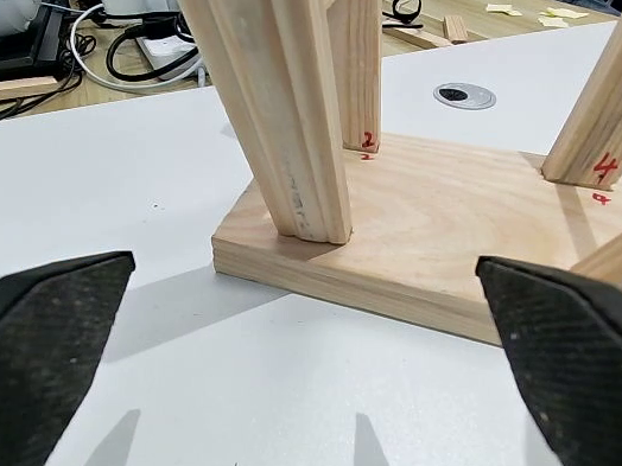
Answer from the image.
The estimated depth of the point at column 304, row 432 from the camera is 14.2 cm.
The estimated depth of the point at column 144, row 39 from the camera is 44.5 cm.
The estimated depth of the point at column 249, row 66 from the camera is 11.7 cm.
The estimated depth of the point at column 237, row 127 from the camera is 14.1 cm.
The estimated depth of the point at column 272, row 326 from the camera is 17.8 cm.
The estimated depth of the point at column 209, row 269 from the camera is 20.5 cm.
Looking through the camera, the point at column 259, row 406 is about 14.9 cm away.
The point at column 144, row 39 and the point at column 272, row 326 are 42.7 cm apart.
